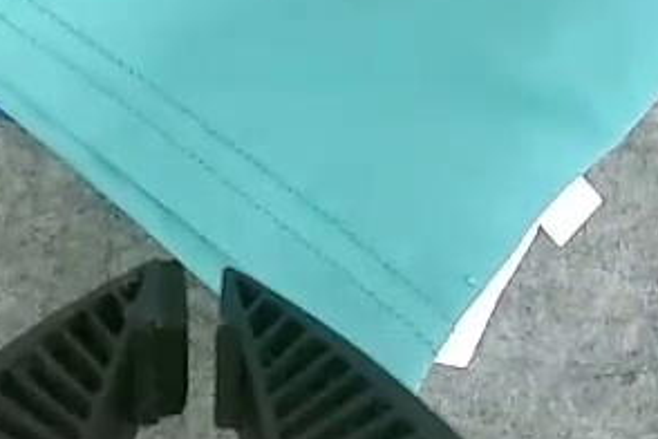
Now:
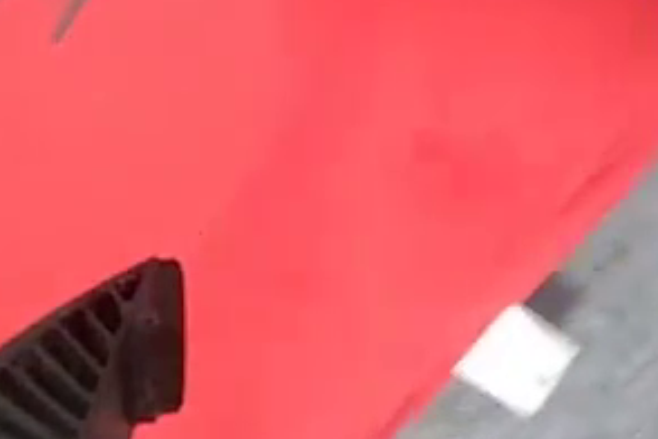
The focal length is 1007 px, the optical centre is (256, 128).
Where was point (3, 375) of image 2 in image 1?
on the gripper
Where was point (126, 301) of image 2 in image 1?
on the gripper
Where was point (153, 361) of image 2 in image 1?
on the gripper
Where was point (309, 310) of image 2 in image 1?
out of view
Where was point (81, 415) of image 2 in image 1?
on the gripper
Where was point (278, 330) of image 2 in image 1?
out of view
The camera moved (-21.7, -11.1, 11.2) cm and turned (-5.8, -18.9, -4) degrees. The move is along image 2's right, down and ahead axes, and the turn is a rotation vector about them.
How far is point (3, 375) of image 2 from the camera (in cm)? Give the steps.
Same point in image 1: it moves with the camera, so can't triangulate
Depth ≈ 10.6 cm
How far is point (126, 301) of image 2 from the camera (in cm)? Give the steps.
Same point in image 1: it moves with the camera, so can't triangulate
Depth ≈ 12.4 cm
